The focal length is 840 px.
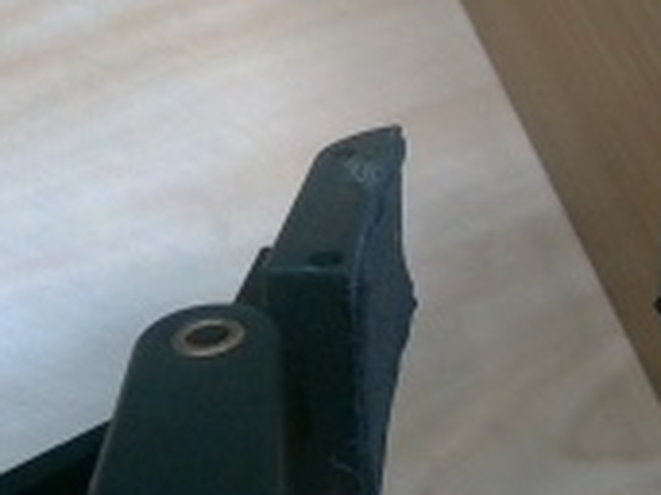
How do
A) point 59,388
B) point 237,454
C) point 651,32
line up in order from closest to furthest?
point 237,454 → point 651,32 → point 59,388

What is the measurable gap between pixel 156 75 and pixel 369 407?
4.54 inches

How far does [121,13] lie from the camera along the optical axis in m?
0.18

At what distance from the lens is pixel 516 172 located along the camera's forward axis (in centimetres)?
17.5

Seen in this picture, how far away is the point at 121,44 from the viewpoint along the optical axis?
18.1 centimetres

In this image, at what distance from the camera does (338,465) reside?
0.08 meters

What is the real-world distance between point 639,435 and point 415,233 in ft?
0.19

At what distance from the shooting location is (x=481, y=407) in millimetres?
152

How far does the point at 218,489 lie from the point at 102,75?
135 mm

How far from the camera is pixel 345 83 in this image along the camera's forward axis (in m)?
0.18

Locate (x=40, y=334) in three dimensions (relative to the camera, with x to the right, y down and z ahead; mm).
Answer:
(-48, 14, 153)

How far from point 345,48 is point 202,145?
0.04 meters

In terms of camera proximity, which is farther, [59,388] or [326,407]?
[59,388]

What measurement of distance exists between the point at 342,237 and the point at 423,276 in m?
0.08

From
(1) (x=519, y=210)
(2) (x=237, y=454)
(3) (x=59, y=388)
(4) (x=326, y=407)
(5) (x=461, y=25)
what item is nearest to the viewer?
(2) (x=237, y=454)

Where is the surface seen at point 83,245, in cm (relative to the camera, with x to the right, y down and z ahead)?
(-4.4, -0.1, 16.1)

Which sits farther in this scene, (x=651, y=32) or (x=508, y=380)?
(x=508, y=380)

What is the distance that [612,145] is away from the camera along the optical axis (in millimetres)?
148

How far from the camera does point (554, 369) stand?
0.16m

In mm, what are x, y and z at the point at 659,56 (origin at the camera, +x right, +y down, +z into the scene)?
(53, -31, 129)

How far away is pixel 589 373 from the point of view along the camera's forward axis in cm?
15.6

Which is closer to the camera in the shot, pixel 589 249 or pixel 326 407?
pixel 326 407
